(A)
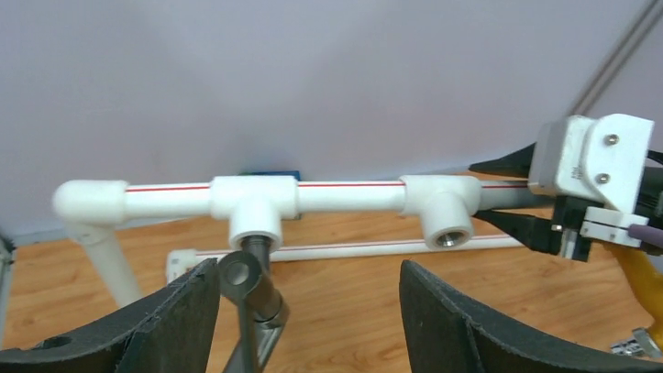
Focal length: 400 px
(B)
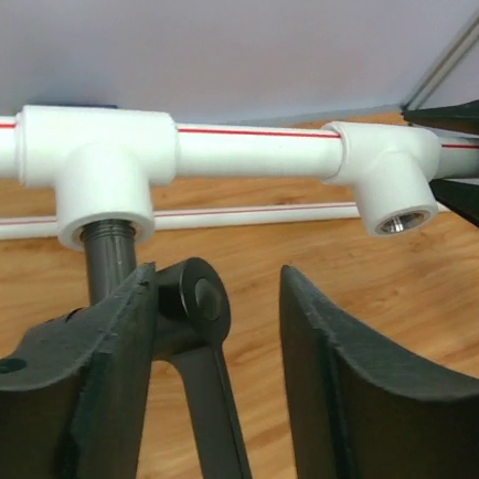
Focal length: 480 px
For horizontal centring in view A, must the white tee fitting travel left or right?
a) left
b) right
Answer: a
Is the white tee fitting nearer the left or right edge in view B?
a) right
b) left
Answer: a
